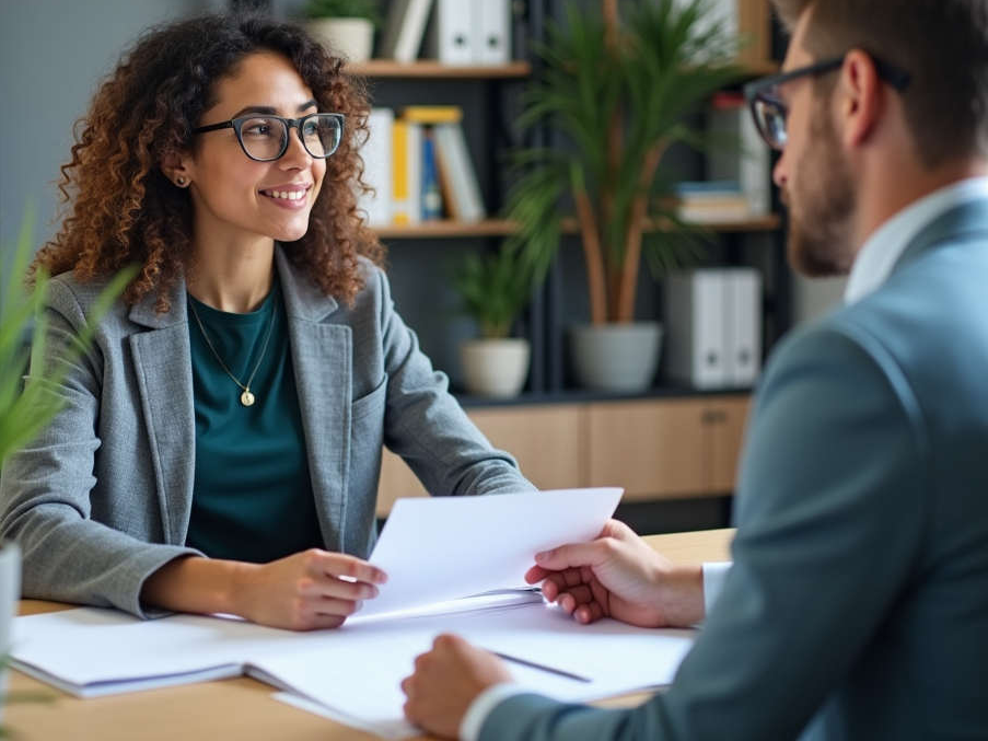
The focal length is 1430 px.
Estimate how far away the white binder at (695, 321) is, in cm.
418.4
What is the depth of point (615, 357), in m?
4.05
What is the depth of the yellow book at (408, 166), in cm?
386.1
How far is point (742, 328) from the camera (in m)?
4.21
